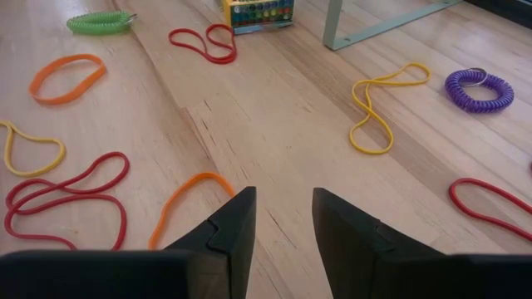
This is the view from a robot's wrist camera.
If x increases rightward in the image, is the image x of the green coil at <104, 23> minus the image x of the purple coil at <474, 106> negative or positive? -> Negative
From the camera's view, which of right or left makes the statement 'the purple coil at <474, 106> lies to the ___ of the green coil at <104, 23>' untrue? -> Left
